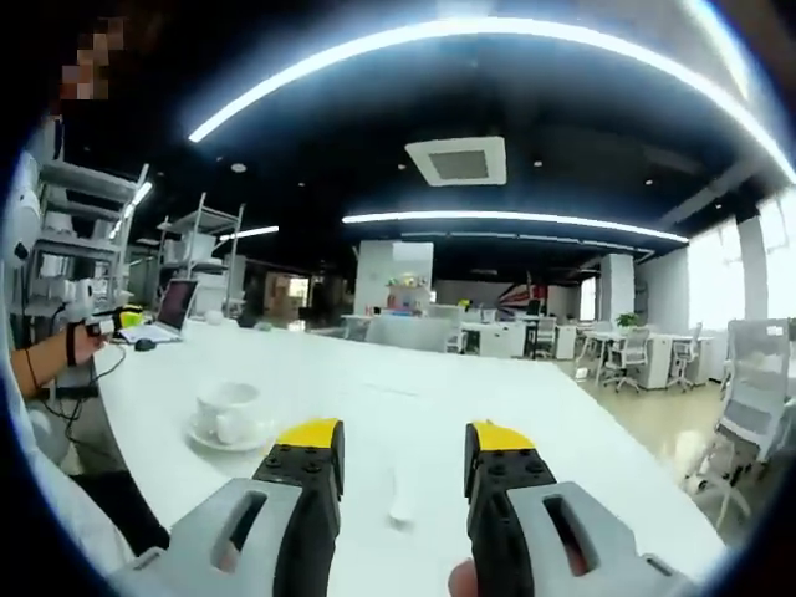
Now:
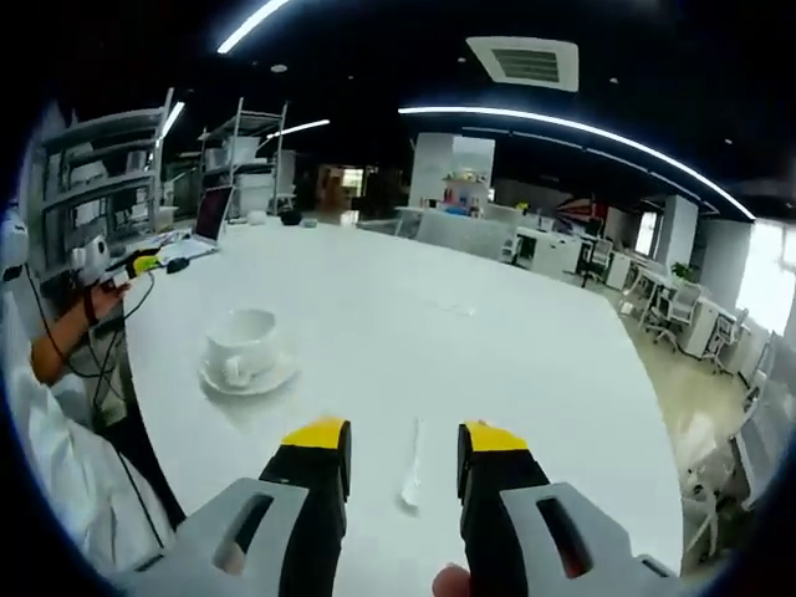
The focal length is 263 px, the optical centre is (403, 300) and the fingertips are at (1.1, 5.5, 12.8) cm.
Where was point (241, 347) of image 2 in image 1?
[229, 408]
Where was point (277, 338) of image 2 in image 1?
[258, 407]
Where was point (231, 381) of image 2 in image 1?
[221, 436]
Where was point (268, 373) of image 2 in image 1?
[250, 435]
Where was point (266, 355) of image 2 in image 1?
[249, 419]
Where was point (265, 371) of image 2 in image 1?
[248, 433]
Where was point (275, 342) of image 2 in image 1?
[255, 410]
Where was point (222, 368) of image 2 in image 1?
[210, 426]
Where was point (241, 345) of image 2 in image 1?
[229, 406]
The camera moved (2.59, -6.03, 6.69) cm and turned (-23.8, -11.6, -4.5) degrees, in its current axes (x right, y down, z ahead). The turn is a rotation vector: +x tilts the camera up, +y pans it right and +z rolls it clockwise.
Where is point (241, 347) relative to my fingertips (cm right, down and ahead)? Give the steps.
In image 1: (229, 408)
Lens distortion: too large to triangulate
Depth by eye ≈ 25.8 cm
Right of the camera ≈ -18.6 cm
Down from the camera ≈ 5.4 cm
Offset = (right, down, depth) - fingertips = (-18.6, 5.4, 25.8) - (1.1, 5.5, 12.8) = (-19.7, -0.1, 13.0) cm
Between the fingers? no
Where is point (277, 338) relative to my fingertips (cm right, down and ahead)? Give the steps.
In image 1: (258, 407)
Lens distortion: too large to triangulate
Depth by eye ≈ 31.2 cm
Right of the camera ≈ -16.4 cm
Down from the camera ≈ 5.0 cm
Offset = (right, down, depth) - fingertips = (-16.4, 5.0, 31.2) - (1.1, 5.5, 12.8) = (-17.5, -0.5, 18.4) cm
Between the fingers? no
